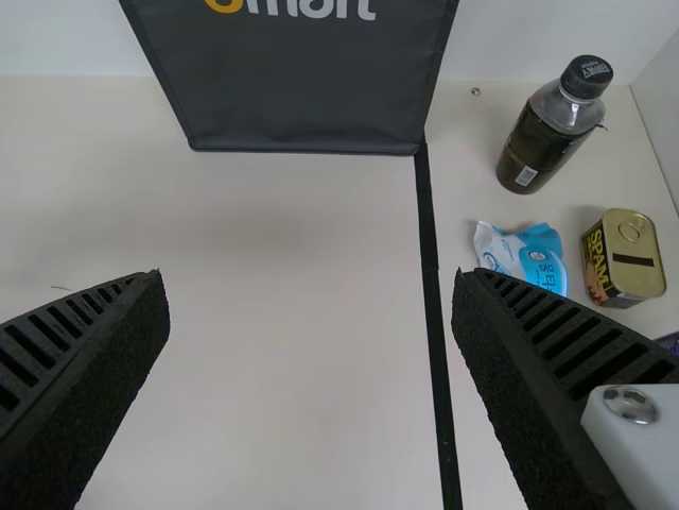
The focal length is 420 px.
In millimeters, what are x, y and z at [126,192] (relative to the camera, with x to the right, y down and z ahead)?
(-265, -76, 514)

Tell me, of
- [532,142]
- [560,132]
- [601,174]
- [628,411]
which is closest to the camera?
[628,411]

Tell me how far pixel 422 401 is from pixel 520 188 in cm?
28.8

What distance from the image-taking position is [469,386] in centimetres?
42.4

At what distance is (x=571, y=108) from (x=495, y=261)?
17.0 centimetres

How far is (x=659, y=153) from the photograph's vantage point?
1.851 ft

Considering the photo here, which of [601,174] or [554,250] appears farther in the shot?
[601,174]

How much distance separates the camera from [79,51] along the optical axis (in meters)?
0.565

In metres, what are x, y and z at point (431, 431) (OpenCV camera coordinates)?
(0.089, 0.173, 0.405)

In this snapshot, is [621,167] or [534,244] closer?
[534,244]

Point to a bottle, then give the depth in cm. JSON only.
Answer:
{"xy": [546, 132], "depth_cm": 43.4}

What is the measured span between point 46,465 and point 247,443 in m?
0.365

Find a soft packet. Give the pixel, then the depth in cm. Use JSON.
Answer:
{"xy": [520, 256], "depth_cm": 43.3}

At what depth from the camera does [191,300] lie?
0.456 metres

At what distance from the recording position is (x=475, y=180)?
1.760 feet

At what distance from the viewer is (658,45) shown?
1.871 ft

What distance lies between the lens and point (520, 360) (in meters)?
0.077

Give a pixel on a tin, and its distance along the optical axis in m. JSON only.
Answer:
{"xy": [626, 258], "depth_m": 0.443}

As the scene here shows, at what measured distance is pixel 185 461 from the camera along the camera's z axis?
0.388 metres

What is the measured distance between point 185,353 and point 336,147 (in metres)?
0.307
